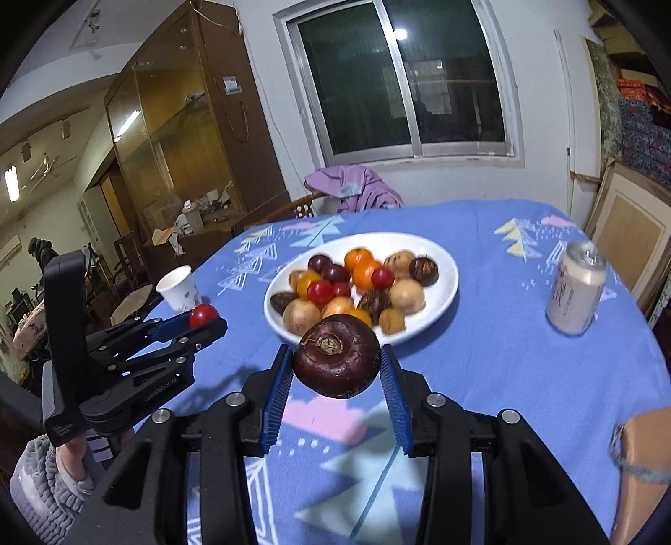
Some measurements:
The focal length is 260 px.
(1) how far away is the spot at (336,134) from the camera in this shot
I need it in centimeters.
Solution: It's 138.1 cm away.
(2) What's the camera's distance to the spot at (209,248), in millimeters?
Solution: Its depth is about 1234 mm.
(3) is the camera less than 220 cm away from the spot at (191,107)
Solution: yes
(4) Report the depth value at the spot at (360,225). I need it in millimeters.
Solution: The spot at (360,225) sits about 540 mm away.
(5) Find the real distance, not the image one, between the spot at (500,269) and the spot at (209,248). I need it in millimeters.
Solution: About 1298 mm.
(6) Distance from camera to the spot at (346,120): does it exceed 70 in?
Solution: no
